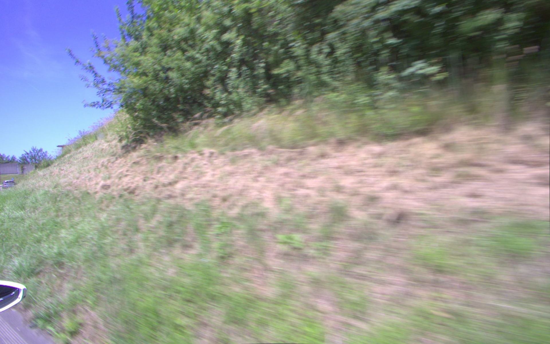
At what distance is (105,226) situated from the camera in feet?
13.6

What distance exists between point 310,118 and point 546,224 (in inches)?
109

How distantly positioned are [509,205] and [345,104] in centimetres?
269

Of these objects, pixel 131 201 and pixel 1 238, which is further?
pixel 1 238

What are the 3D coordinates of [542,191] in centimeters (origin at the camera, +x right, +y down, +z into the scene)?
(214, 11, 225)

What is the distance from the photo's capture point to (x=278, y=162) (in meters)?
4.05

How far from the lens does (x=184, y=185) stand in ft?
14.3

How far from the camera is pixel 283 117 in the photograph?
15.3ft

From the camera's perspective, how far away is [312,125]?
4070 mm

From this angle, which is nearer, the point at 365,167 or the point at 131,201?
the point at 365,167

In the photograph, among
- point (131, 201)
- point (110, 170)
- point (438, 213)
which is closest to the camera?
point (438, 213)

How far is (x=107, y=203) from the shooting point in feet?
16.6

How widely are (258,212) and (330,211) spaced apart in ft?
2.69

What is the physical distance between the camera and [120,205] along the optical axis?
464cm

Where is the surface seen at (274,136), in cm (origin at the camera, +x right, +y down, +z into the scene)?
(-1, -62, 441)

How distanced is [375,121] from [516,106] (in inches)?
57.8

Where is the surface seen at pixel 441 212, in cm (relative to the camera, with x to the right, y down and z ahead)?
(138, 28, 234)

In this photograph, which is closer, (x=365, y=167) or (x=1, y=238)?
(x=365, y=167)

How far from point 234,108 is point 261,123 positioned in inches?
70.5

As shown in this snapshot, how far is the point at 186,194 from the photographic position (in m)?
4.23

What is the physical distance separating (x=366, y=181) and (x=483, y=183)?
1010 millimetres

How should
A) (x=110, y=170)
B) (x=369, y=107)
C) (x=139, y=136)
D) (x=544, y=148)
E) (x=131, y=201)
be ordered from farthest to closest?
(x=139, y=136)
(x=110, y=170)
(x=131, y=201)
(x=369, y=107)
(x=544, y=148)

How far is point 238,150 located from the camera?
15.6 ft
